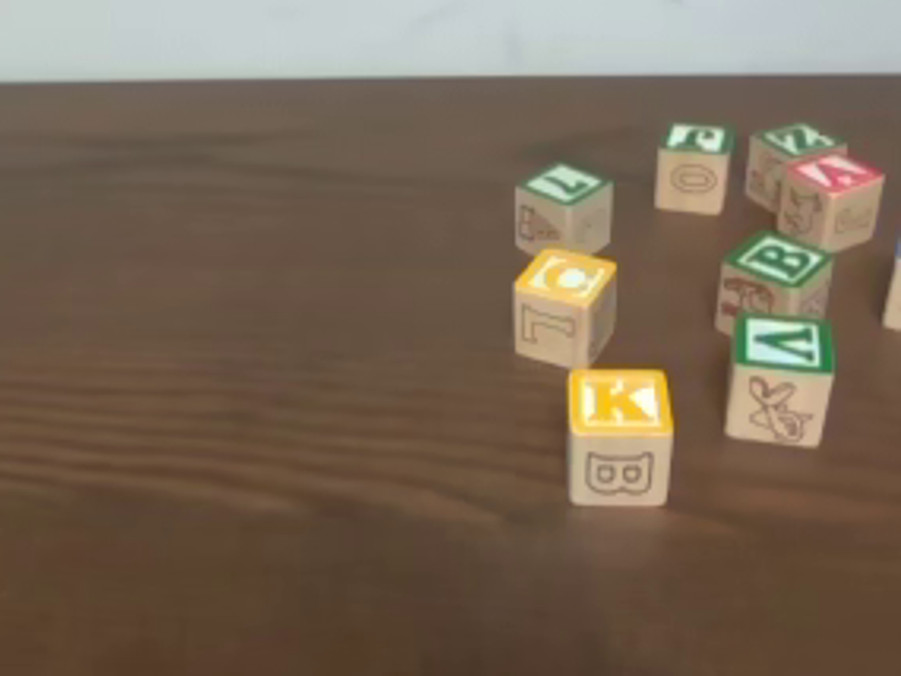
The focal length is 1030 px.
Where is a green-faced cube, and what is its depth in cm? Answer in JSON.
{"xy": [564, 194], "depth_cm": 41.9}
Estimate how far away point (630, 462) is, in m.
0.306
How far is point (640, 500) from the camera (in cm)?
31.5
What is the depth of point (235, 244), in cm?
46.4
